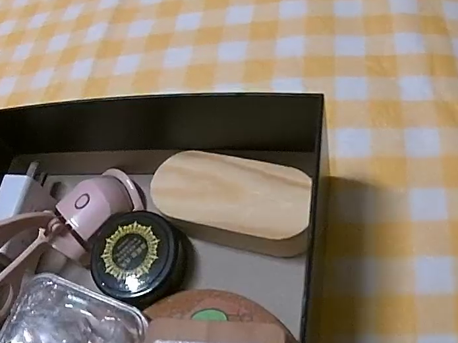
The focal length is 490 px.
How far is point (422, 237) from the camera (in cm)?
24.5
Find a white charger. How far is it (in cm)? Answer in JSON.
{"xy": [9, 195], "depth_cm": 23.8}
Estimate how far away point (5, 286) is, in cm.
25.1
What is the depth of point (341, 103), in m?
0.283
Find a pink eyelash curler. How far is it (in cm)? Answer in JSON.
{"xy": [85, 209], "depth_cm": 24.6}
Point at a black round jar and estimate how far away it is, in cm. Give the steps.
Position in the image: (136, 255)
Edge pixels: (103, 294), (173, 224)
Size in the image = √((173 − 103)² + (294 − 224)²) = 99 px
True size ≈ 5.0 cm
Distance from the camera = focal length × true size ÷ size in the image = 490 × 5.0 ÷ 99 = 24.7 cm
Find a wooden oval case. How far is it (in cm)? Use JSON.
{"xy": [235, 203], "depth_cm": 23.4}
